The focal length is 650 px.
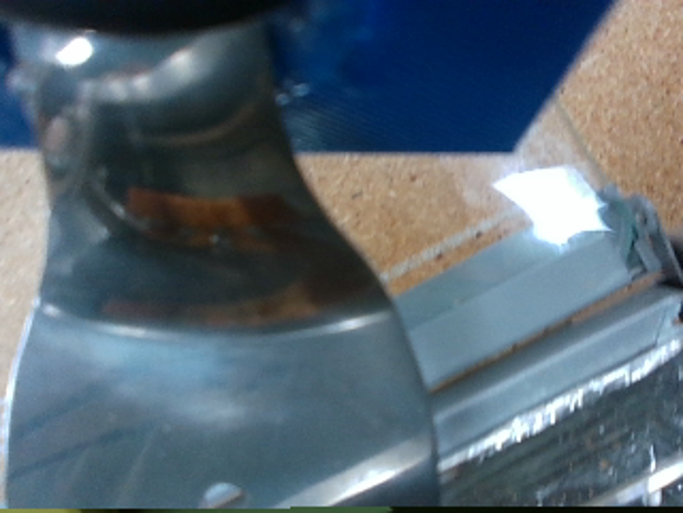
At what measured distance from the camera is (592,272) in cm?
15.2

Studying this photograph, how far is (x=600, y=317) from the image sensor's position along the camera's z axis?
5.78 inches

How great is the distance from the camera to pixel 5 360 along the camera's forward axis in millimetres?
219

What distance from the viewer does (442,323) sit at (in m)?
0.152

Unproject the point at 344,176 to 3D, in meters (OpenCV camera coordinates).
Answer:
(-0.002, -0.026, 0.220)

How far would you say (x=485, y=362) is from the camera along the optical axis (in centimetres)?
15.0

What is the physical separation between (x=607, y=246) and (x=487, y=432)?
0.052 metres

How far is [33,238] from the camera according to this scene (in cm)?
21.7

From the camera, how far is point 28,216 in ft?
0.709

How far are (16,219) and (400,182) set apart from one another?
127 millimetres

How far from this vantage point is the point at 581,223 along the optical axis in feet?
0.510

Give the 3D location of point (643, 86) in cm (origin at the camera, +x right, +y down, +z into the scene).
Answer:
(9.9, -5.7, 22.4)

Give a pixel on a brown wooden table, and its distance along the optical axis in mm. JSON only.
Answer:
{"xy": [427, 204], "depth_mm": 222}

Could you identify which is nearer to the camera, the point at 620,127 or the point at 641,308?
the point at 641,308

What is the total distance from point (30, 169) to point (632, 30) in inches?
8.11

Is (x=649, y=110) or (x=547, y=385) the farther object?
(x=649, y=110)
